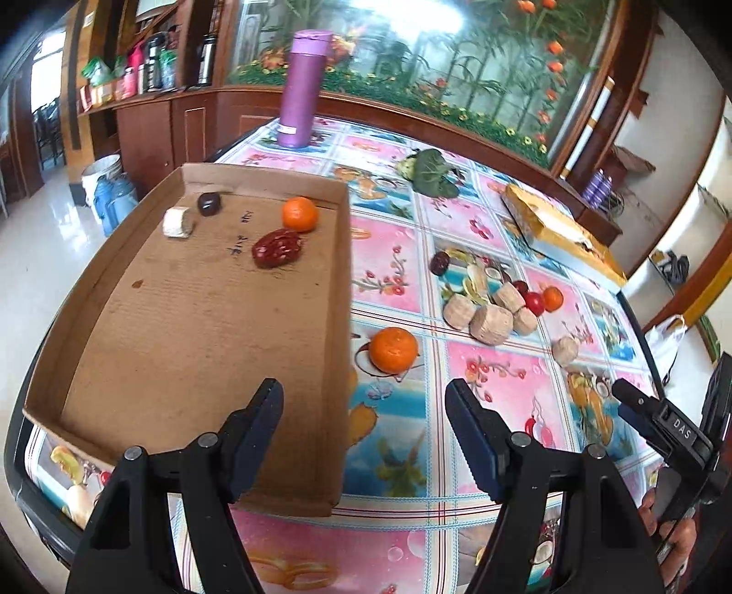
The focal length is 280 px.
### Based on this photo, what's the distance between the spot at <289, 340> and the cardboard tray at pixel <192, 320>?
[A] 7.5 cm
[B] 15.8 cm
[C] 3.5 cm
[A]

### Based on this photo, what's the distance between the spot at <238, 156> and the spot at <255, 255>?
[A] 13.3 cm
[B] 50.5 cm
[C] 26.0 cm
[C]

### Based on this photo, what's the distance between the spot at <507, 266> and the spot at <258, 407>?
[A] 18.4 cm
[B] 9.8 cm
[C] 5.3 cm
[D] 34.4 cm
[D]

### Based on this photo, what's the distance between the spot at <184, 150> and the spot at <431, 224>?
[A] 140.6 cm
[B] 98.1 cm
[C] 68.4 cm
[A]

